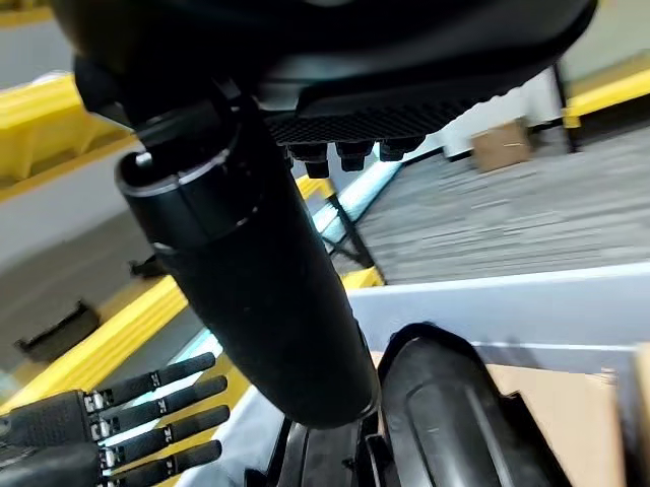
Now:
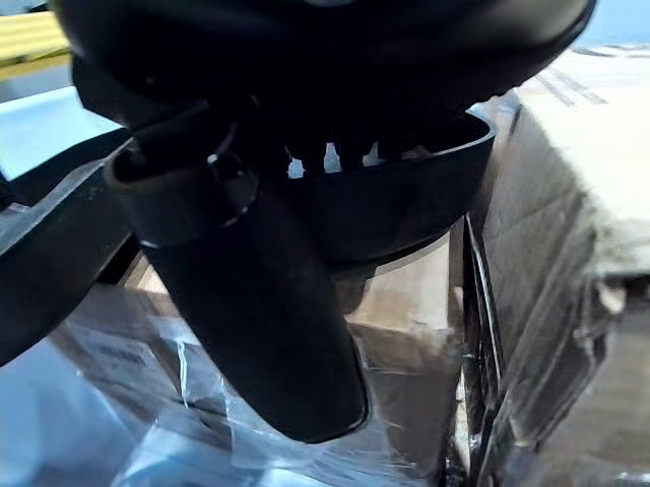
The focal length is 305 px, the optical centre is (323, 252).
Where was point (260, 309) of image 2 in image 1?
moved
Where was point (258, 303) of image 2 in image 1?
moved
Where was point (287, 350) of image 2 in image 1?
moved
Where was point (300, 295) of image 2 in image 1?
moved
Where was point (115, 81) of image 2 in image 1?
on the gripper
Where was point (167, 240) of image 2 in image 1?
on the gripper
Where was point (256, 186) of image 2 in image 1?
on the gripper
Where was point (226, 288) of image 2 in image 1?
moved
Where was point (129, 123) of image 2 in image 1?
on the gripper
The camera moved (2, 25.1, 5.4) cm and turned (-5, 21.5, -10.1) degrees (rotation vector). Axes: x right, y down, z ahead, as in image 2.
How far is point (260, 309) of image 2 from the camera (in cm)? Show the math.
Match in image 1: it moved, so can't triangulate
Estimated depth ~ 7.0 cm
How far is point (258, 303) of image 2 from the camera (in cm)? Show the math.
Match in image 1: it moved, so can't triangulate
Estimated depth ~ 6.9 cm
